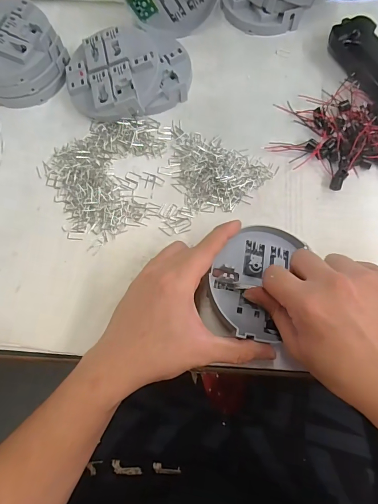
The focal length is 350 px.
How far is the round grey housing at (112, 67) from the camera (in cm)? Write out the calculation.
Edge pixels: (112, 26), (112, 121)
True span ≈ 10.1 cm
Span in pixels = 121 − 26 = 95 px
Depth = focal length × true span ÷ span in pixels = 350 × 10.1 ÷ 95 = 37.2 cm
